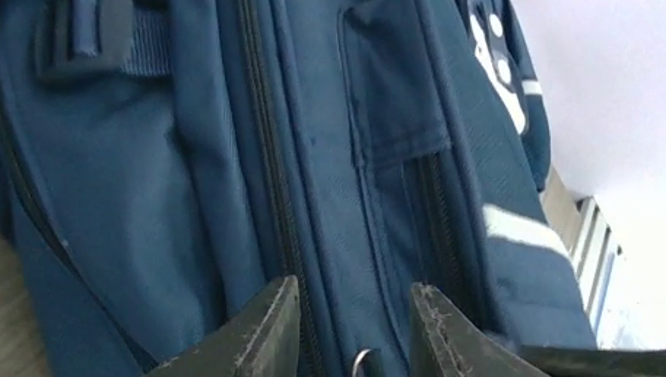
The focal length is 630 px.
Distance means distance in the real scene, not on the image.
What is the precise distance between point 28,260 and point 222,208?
0.229 ft

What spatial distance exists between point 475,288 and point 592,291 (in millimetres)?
492

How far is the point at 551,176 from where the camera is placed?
2.103 ft

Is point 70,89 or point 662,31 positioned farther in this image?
point 662,31

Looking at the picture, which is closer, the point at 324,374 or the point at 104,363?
the point at 324,374

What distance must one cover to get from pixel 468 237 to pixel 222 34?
96 mm

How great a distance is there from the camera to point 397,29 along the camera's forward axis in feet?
0.67

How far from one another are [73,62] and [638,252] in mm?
683

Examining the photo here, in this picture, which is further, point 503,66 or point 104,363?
point 503,66

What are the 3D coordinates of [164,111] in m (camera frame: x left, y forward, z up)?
(0.051, 0.196, 0.023)

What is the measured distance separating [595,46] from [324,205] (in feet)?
1.71

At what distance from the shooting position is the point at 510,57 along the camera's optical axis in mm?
403

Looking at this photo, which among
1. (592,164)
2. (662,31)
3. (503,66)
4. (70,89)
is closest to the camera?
(70,89)

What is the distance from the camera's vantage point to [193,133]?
18.9 centimetres

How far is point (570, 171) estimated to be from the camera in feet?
2.27

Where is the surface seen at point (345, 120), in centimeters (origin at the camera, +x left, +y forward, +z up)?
(-0.4, 19.7, 2.1)

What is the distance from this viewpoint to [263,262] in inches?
7.25

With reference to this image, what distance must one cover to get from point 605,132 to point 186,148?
0.56m

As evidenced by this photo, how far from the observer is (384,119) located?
0.643 ft

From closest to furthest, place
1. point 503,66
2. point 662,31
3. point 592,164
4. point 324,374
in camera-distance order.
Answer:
point 324,374, point 503,66, point 662,31, point 592,164

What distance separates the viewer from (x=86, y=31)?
0.618 ft

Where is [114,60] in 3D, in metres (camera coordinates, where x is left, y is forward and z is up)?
(0.063, 0.187, 0.037)

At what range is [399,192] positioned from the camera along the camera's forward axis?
0.19m
